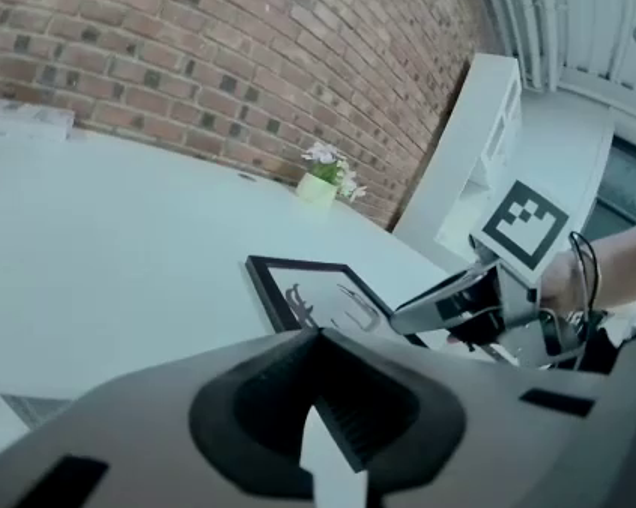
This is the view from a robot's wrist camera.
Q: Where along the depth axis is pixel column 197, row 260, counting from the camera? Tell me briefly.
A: About 7.9 inches.
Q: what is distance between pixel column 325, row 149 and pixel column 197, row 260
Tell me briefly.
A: Looks like 23.5 inches.
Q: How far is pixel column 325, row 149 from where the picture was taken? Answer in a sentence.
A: It's 26.4 inches away.
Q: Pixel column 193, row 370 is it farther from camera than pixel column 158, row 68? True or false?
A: false
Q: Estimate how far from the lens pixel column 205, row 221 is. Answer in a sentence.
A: It's 10.8 inches away.
